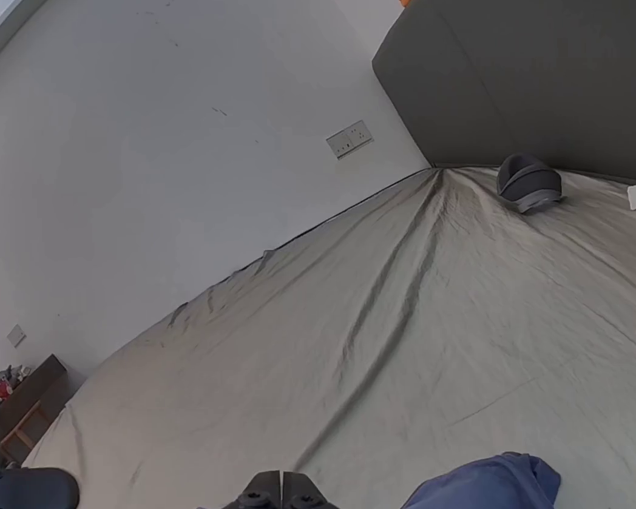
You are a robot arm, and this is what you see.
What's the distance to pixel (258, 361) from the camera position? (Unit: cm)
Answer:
59.2 cm.
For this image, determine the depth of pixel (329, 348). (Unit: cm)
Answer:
50.3 cm.
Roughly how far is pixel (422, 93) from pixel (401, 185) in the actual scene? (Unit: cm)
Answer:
38.8 cm.
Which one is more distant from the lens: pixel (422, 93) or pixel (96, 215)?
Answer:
Pixel (96, 215).
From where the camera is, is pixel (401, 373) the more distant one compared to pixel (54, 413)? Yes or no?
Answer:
No.
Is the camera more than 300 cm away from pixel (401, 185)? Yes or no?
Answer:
No.
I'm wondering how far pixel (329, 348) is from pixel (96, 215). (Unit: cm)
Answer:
148.5 cm.
